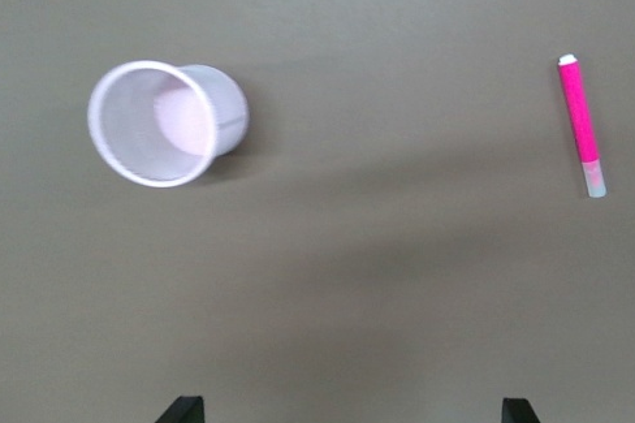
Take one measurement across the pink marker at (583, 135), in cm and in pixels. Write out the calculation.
Physical size ~ 13.3 cm
Opposite edges: (566, 55), (597, 197)
Apparent size = sqrt((597 - 566)**2 + (197 - 55)**2) = 145 px
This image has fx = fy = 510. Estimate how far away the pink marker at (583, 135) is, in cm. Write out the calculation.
Depth = focal length * physical size / apparent size = 510 * 13.3 / 145 = 46.8 cm
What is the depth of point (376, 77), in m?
0.440
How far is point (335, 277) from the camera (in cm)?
49.9
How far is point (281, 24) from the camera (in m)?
0.426
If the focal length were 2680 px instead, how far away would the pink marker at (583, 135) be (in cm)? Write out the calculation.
Depth = focal length * physical size / apparent size = 2680 * 13.3 / 145 = 245.8 cm
